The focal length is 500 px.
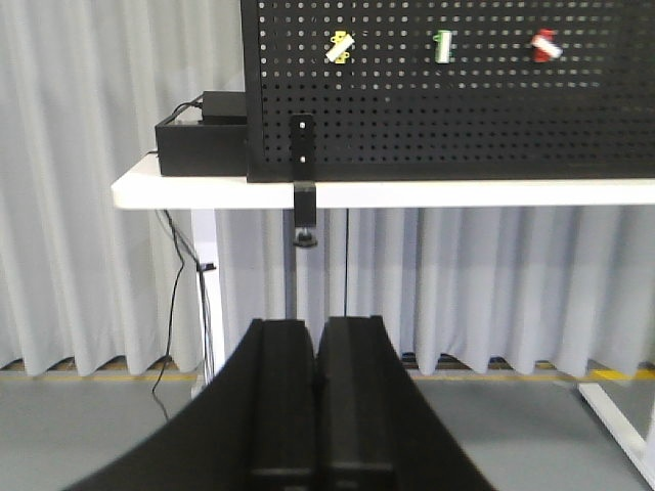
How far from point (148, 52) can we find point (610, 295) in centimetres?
151.0

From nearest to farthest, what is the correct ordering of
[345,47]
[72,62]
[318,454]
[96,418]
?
[318,454]
[345,47]
[72,62]
[96,418]

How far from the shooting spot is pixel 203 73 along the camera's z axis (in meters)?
1.320

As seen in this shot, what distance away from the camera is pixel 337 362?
0.328 feet

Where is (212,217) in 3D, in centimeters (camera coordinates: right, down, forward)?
(-19.4, -1.1, 94.8)

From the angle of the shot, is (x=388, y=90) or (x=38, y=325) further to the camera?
(x=38, y=325)

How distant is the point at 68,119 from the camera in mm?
1368

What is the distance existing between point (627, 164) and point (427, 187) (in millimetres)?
281

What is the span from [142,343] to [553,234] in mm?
1278

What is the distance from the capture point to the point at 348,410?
0.087 meters

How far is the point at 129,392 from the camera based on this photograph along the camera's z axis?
5.043 feet

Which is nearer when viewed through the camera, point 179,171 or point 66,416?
point 179,171

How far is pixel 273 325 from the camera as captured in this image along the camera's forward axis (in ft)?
0.366

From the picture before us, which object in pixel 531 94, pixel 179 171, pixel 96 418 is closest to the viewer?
pixel 531 94

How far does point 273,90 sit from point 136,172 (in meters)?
0.243

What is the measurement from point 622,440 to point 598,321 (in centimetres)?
36.1

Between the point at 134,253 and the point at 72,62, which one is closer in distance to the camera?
the point at 72,62

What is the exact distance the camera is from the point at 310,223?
67.6cm

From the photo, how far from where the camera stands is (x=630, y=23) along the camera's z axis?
0.638 m

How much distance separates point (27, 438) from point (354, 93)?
1322 millimetres

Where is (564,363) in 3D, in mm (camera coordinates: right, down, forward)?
(788, 446, 1613)

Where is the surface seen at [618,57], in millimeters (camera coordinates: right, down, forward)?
(388, -212, 650)

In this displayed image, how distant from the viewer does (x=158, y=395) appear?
1529 mm
